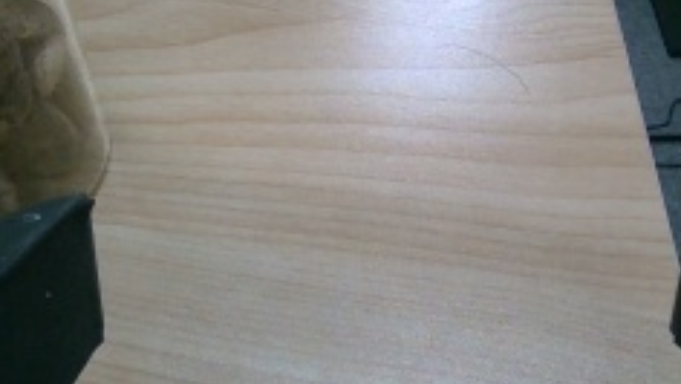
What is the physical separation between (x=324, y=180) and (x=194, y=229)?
0.03 m

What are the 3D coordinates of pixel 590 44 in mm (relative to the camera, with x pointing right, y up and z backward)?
(76, 45, -190)

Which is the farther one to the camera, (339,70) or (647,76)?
(647,76)

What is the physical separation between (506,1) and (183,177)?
0.395ft

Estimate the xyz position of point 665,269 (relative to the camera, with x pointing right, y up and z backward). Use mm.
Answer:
(72, -17, -141)

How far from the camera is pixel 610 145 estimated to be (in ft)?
0.54

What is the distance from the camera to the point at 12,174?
0.12m

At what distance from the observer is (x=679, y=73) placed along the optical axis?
1225 mm

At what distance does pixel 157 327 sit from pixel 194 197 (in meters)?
0.03

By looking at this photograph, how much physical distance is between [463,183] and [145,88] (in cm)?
8.8

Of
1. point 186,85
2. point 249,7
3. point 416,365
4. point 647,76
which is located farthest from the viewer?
point 647,76

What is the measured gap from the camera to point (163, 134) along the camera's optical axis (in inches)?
6.22

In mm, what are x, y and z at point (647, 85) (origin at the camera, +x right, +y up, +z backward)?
(589, 206, -1201)

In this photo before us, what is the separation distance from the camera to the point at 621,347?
12.9 centimetres

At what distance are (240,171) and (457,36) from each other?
82mm

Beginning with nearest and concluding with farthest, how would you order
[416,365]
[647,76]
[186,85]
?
[416,365] < [186,85] < [647,76]

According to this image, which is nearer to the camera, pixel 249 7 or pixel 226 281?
pixel 226 281

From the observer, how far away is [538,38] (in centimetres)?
19.1

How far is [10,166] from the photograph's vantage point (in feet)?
0.40

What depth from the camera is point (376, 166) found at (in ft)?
0.51

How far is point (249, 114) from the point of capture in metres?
0.16

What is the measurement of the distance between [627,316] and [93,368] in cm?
10.8

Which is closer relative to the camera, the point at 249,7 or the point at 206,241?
the point at 206,241
